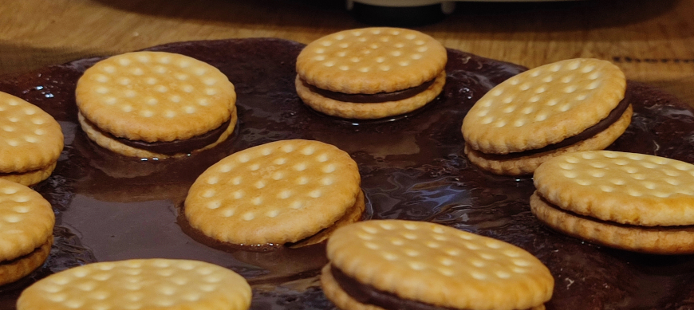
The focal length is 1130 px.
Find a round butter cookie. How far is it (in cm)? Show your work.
Location: (275, 194)
Edges: (184, 208), (360, 181)
Apparent size = sqrt((360 - 184)**2 + (208 - 181)**2) = 178 px
Actual size ~ 6.4 cm
Distance from the camera = focal length * actual size / apparent size = 1130 * 6.4 / 178 = 40.6 cm
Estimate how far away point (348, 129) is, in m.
0.472
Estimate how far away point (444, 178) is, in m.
0.433
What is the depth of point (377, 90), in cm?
46.9
